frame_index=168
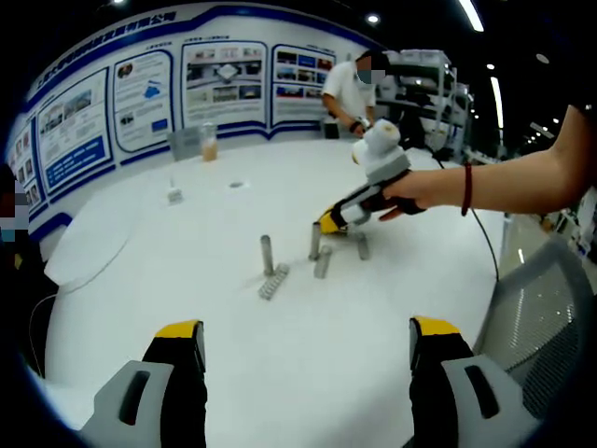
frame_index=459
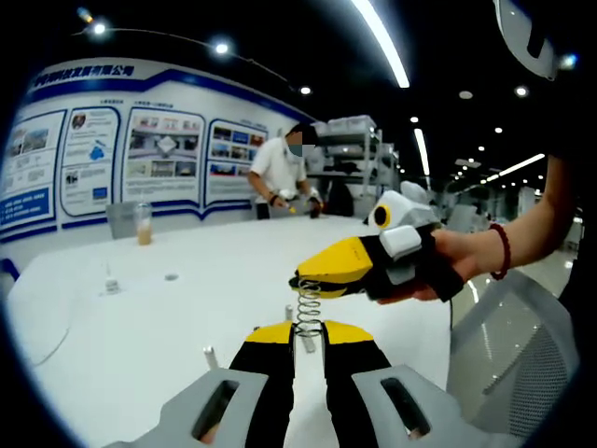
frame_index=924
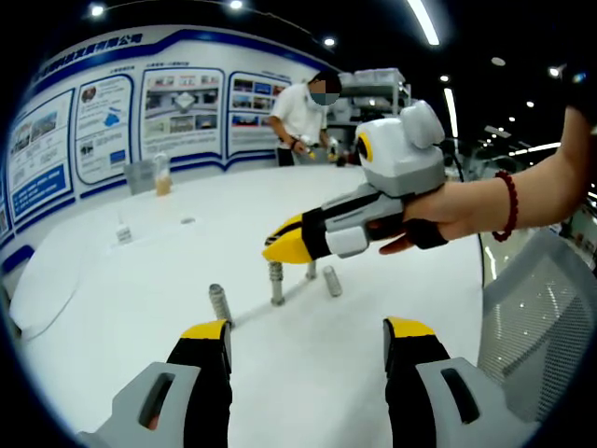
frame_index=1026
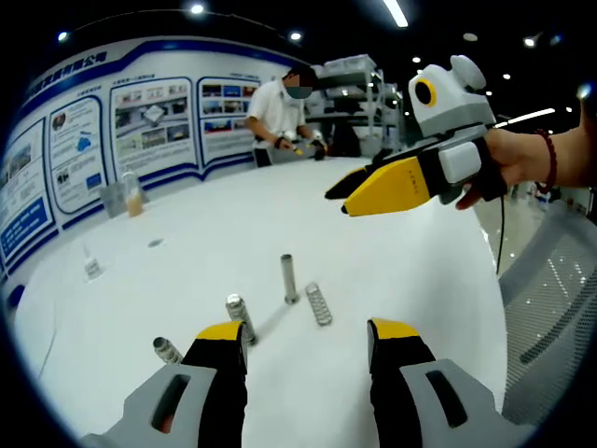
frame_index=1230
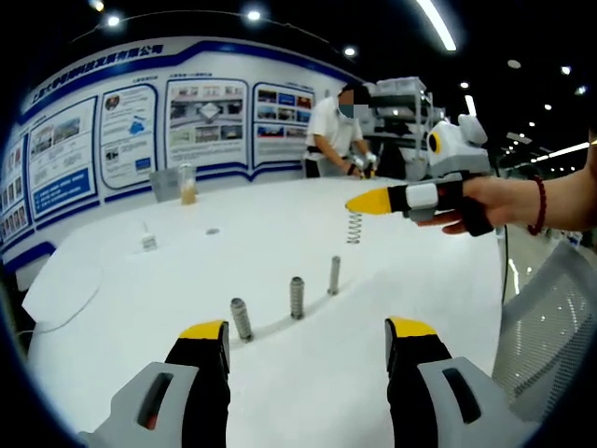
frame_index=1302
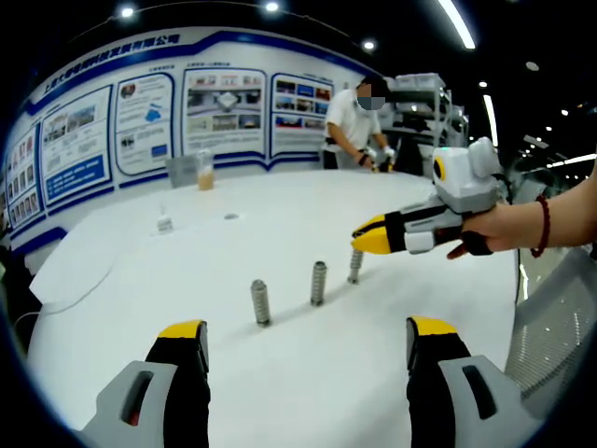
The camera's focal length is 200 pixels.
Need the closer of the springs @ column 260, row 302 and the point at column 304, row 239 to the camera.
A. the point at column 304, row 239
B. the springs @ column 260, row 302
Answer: B
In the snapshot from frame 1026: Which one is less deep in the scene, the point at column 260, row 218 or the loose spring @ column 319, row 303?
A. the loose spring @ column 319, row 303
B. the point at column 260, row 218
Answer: A
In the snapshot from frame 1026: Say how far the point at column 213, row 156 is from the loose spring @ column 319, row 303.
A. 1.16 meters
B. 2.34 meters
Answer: B
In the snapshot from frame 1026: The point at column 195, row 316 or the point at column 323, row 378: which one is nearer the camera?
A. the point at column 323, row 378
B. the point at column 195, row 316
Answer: A
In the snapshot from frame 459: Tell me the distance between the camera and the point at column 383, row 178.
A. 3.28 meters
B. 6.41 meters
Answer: A
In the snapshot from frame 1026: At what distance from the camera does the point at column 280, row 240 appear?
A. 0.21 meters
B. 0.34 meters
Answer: B
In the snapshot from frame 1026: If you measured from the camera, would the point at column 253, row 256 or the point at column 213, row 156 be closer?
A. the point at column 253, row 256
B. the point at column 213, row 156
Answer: A
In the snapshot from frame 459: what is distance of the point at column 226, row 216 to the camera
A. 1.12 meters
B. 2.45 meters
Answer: B
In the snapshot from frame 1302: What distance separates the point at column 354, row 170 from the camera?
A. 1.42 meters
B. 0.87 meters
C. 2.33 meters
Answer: A
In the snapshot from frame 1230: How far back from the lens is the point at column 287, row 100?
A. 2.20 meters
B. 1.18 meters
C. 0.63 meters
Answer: A
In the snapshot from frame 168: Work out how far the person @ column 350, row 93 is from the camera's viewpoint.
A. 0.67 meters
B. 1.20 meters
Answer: B
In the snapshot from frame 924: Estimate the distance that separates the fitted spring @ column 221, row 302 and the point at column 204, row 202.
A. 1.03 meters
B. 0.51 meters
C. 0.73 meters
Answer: B
